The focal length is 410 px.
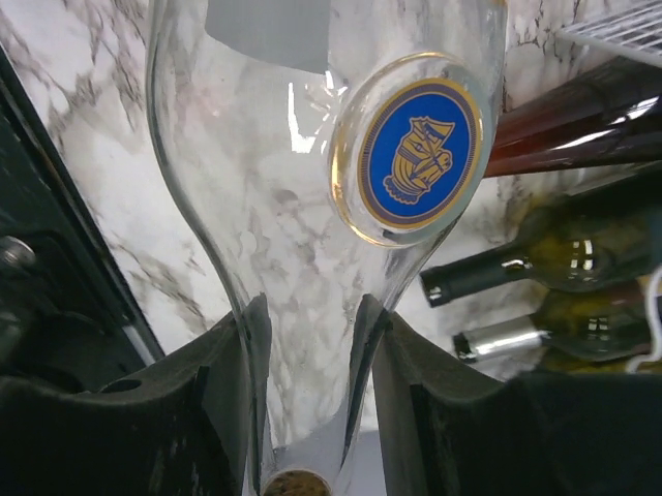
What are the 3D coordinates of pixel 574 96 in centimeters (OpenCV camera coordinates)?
(14.0, -9.0, 23.3)

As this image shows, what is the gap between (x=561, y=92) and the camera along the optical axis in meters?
0.24

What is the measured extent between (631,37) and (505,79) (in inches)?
2.86

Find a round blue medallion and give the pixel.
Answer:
(414, 155)

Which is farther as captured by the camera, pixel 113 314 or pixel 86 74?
pixel 113 314

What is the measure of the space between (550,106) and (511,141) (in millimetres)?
30

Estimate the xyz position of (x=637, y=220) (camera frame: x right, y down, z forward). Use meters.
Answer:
(0.197, -0.020, 0.260)

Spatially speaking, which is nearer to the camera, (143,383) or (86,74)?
(143,383)

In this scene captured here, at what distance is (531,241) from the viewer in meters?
0.29

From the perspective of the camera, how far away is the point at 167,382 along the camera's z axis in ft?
0.24

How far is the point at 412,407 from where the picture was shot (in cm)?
5.6

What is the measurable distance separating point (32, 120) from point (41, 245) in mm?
100

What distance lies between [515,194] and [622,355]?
0.15m

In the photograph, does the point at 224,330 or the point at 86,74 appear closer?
the point at 224,330

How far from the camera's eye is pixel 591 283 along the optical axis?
0.28 meters

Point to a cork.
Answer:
[290, 484]

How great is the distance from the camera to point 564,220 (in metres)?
0.28

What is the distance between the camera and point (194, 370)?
8.1 centimetres

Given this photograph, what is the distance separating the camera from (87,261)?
0.33 m
